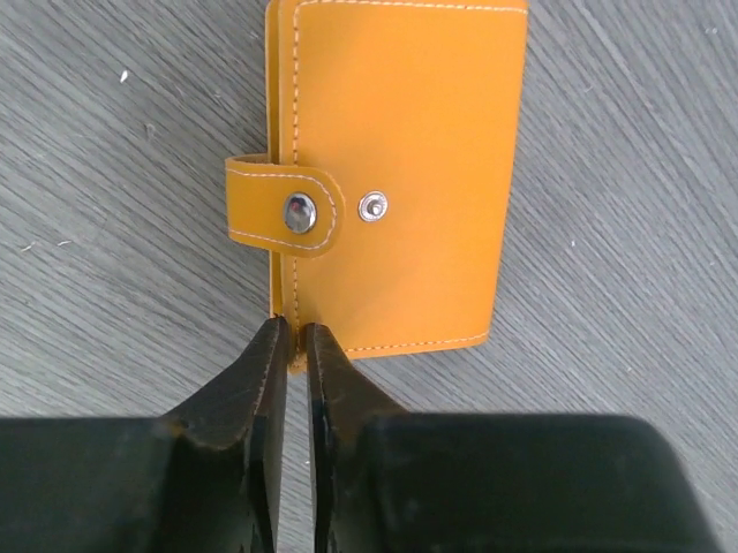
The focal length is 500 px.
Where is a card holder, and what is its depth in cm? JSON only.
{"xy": [400, 172], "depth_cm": 13.2}
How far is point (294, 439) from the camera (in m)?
0.185
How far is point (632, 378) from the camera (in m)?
0.213
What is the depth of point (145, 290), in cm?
15.4
